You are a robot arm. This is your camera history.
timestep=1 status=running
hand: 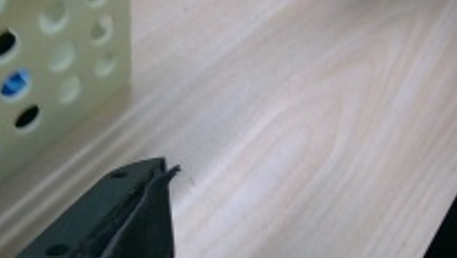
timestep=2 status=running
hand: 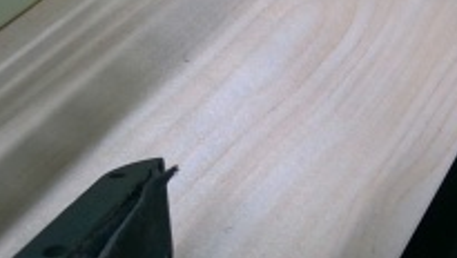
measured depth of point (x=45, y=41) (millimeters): 143
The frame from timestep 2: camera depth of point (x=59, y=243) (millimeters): 68
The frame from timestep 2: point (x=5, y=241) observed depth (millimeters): 113
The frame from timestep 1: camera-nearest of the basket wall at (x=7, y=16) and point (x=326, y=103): basket wall at (x=7, y=16)
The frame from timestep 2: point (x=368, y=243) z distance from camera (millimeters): 116
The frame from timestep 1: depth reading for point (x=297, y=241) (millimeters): 159
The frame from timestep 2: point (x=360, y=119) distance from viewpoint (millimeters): 135
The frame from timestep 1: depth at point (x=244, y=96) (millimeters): 194
